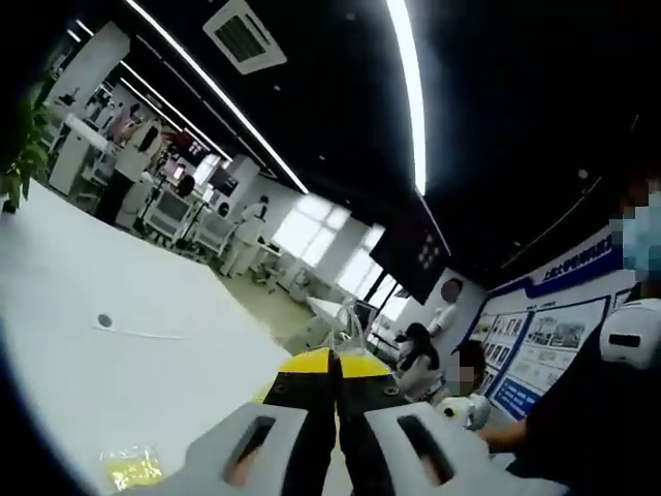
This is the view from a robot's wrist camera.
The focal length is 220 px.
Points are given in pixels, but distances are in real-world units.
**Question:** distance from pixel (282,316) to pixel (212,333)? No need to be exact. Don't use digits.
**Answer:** three hundred six centimetres

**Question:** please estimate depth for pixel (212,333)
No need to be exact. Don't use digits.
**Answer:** fifty-eight centimetres

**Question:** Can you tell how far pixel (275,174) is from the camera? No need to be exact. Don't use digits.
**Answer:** six hundred twenty-five centimetres

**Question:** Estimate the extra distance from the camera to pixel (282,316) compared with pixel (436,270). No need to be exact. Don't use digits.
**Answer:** two hundred thirty-eight centimetres

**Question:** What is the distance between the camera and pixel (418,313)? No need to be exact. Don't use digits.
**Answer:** four hundred sixteen centimetres

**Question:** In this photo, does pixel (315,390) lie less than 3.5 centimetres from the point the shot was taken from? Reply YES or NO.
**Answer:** NO

